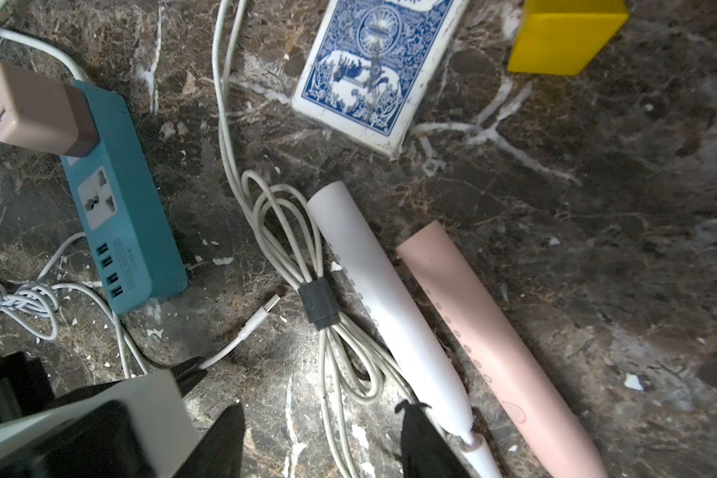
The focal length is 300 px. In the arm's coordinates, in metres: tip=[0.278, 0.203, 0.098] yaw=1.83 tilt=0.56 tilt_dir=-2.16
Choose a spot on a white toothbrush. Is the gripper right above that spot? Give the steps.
White toothbrush: at (385, 300)
Where the gripper would land: (377, 334)
Offset right in the image ~ 0.008 m
Offset up in the image ~ 0.024 m
Image right, in the arm's axes = (cos(yaw), sin(yaw)) = (cos(1.83), sin(1.83)) = (-0.256, 0.967)
Image up, in the arm's axes = (-sin(yaw), cos(yaw)) = (-0.967, -0.256)
Move = offset right * image right + offset up * image up = 0.008 * (-0.256, 0.967) + 0.024 * (-0.967, -0.256) = (-0.025, 0.002) m
Goal = tip + move = (0.278, 0.203) + (-0.025, 0.002) = (0.253, 0.205) m
Length of the move = sqrt((-0.025)**2 + 0.002**2) = 0.025 m
Lined up (within 0.02 m)? 0.025 >= 0.02, so no
